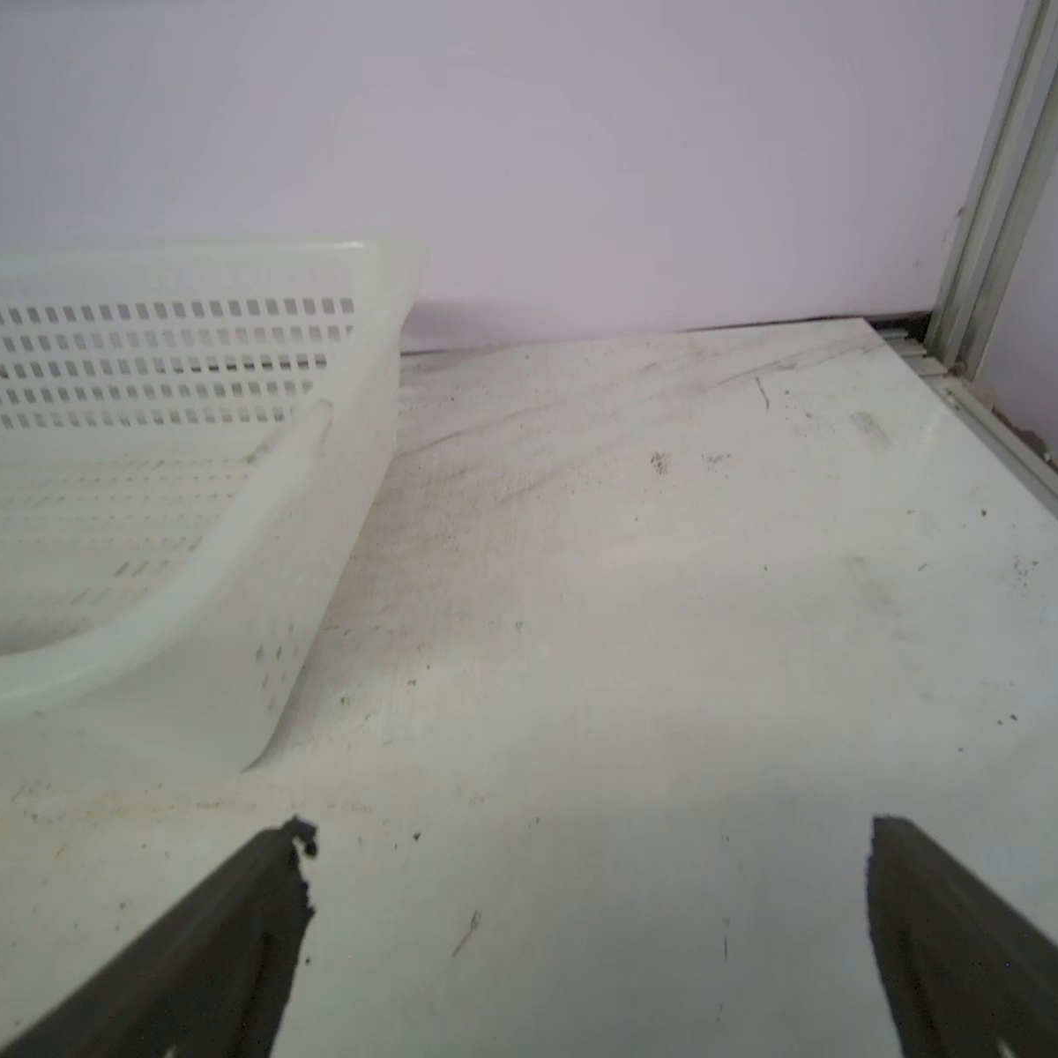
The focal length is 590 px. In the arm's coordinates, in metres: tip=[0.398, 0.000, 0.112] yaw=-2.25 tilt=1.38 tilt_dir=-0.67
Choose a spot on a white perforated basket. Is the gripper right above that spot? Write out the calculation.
White perforated basket: pixel (16, 659)
Spot straight below the gripper: (598, 1042)
Error right in the picture: about -0.113 m
Error up in the picture: about 0.031 m
Picture right, in the arm's axes = (cos(yaw), sin(yaw)) = (cos(-2.25), sin(-2.25)) = (-0.628, -0.778)
Picture up, in the arm's axes = (-sin(yaw), cos(yaw)) = (0.778, -0.628)
Move = error right * picture right + error up * picture up = -0.113 * (-0.628, -0.778) + 0.031 * (0.778, -0.628) = (0.095, 0.068) m
Target = tip + move = (0.398, 0.000) + (0.095, 0.068) = (0.493, 0.068) m
Length of the move = sqrt(0.095^2 + 0.068^2) = 0.117 m
Lined up (within 0.02 m)? 0.117 >= 0.02, so no
